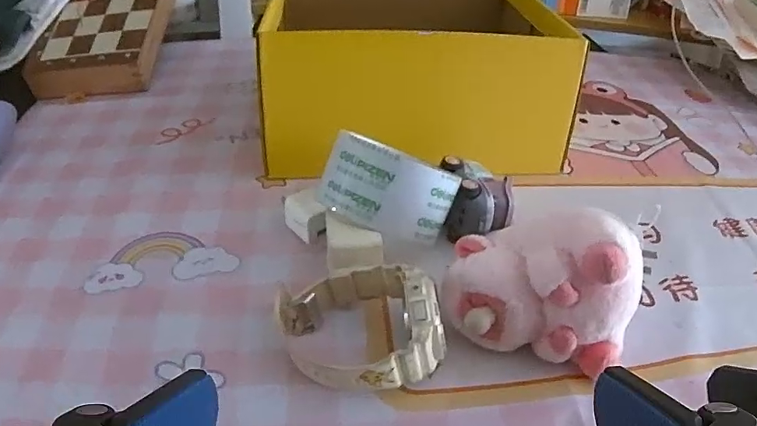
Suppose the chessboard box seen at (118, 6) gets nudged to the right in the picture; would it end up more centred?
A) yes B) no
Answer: A
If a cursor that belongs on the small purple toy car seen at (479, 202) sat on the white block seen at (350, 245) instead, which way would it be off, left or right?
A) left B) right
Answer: A
